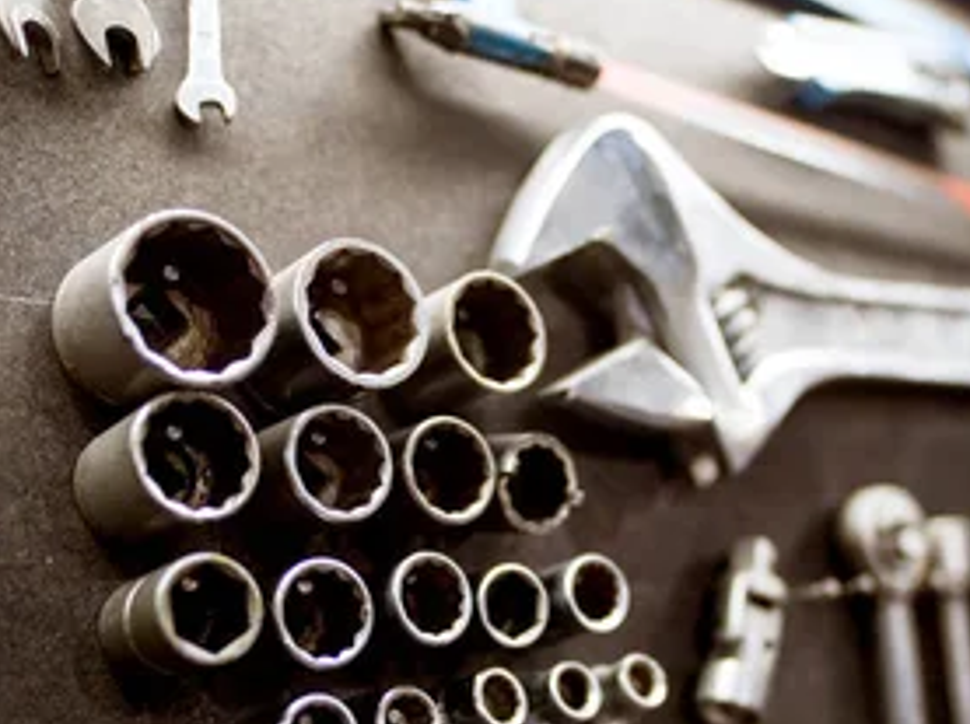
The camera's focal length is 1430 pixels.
The width of the hex socket at [166, 309] is 4.7 centimeters.
The estimated depth of the adjustable wrench at [768, 306] from the camera is 53.1 centimeters.
As the crow flies, the adjustable wrench at [768, 306] to the hex socket at [166, 309] is 23.4 centimeters.
